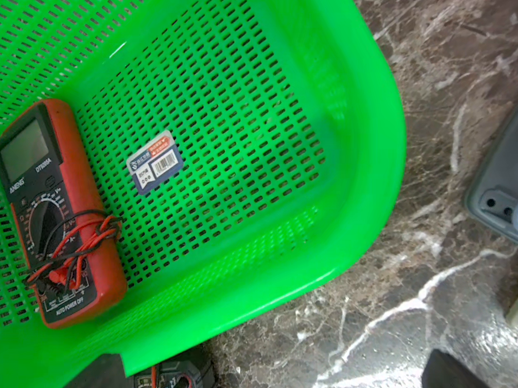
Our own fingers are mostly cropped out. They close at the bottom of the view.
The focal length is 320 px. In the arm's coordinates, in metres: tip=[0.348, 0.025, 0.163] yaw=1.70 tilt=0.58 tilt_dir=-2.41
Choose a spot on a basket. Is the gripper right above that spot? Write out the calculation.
Basket: at (264, 79)
Spot straight below the gripper: (344, 265)
Gap right in the picture ~ -0.059 m
Gap up in the picture ~ 0.133 m
Picture right, in the arm's axes = (cos(yaw), sin(yaw)) = (cos(1.70), sin(1.70)) = (-0.129, 0.992)
Picture up, in the arm's axes = (-sin(yaw), cos(yaw)) = (-0.992, -0.129)
Move = gap right * picture right + gap up * picture up = -0.059 * (-0.129, 0.992) + 0.133 * (-0.992, -0.129) = (-0.124, -0.076) m
Target = tip + move = (0.348, 0.025) + (-0.124, -0.076) = (0.224, -0.051) m
Distance to move = sqrt((-0.124)**2 + (-0.076)**2) = 0.145 m
Lined up (within 0.02 m)? 0.145 >= 0.02, so no
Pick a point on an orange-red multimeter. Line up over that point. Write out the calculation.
Orange-red multimeter: at (58, 211)
Spot straight below the gripper: (344, 265)
Gap right in the picture ~ -0.238 m
Gap up in the picture ~ 0.035 m
Picture right, in the arm's axes = (cos(yaw), sin(yaw)) = (cos(1.70), sin(1.70)) = (-0.129, 0.992)
Picture up, in the arm's axes = (-sin(yaw), cos(yaw)) = (-0.992, -0.129)
Move = gap right * picture right + gap up * picture up = -0.238 * (-0.129, 0.992) + 0.035 * (-0.992, -0.129) = (-0.004, -0.241) m
Target = tip + move = (0.348, 0.025) + (-0.004, -0.241) = (0.344, -0.216) m
Distance to move = sqrt((-0.004)**2 + (-0.241)**2) = 0.241 m
Lined up before the move (within 0.02 m)? 0.241 >= 0.02, so no
